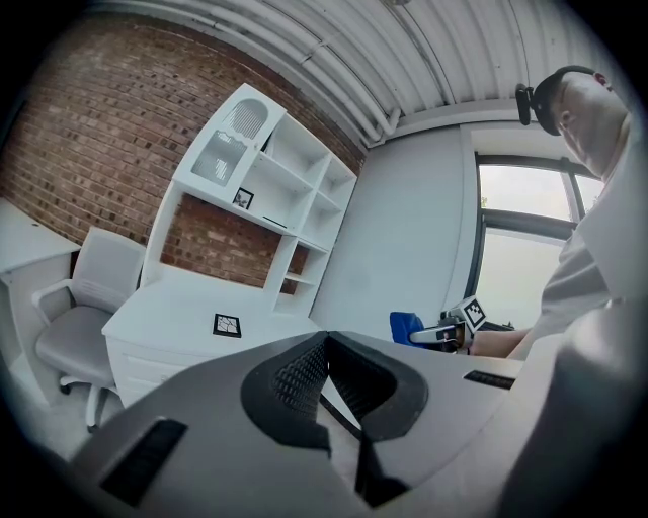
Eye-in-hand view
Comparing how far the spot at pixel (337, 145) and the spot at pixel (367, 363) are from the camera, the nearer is the spot at pixel (367, 363).
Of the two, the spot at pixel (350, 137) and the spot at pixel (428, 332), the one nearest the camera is the spot at pixel (428, 332).
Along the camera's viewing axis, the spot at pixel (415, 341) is 10.9 inches out.
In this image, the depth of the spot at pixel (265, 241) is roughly 42.6 inches.
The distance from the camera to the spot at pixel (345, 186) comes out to 45.7 inches.
